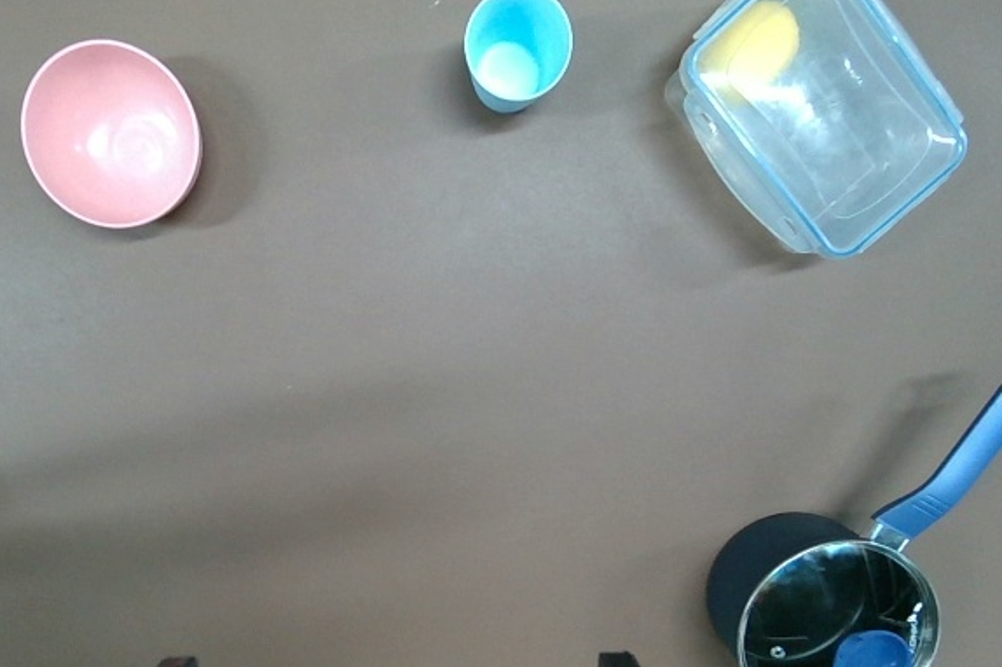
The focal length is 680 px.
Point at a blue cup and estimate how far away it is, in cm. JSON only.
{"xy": [519, 34], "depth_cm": 53.9}
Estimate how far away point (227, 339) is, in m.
0.593
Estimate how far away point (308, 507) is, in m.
0.624
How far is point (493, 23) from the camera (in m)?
0.529
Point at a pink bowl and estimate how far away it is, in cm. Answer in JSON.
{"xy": [112, 138], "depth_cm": 54.6}
